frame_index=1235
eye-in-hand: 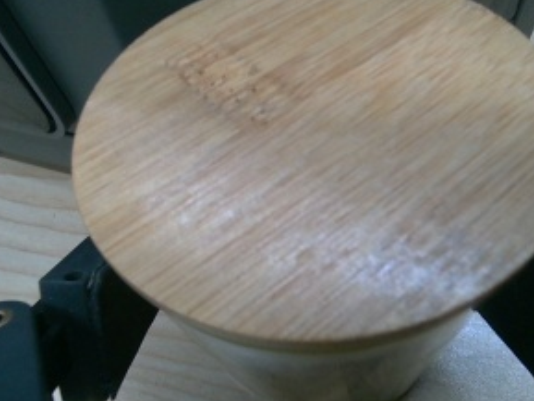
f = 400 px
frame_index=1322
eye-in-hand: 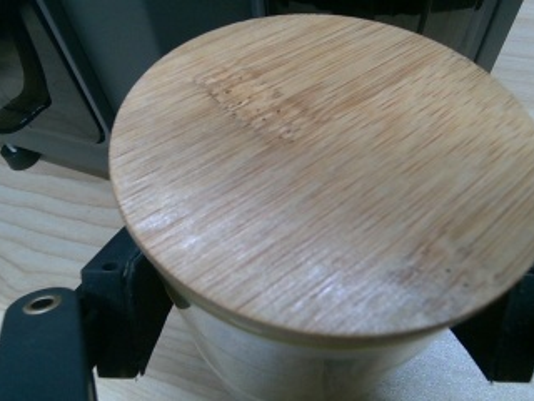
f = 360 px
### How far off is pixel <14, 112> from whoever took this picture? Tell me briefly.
Around 5.3 inches.

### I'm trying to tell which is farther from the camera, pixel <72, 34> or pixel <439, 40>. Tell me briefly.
Pixel <72, 34> is the more distant one.

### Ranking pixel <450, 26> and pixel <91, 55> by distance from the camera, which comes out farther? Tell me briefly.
Probably pixel <91, 55>.

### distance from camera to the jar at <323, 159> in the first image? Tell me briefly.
About 2.0 inches.

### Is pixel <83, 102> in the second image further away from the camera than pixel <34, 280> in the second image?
no

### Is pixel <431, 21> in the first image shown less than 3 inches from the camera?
yes

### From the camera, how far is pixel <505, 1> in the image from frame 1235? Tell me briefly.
Maybe 4.9 inches.

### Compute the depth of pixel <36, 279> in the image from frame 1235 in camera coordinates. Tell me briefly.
I'd estimate 5.9 inches.

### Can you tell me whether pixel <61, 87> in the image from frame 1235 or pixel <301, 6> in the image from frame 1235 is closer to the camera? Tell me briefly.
It looks like pixel <301, 6> in the image from frame 1235 is nearer.

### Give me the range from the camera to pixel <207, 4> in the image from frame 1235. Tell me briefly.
The camera is 2.8 inches from pixel <207, 4> in the image from frame 1235.

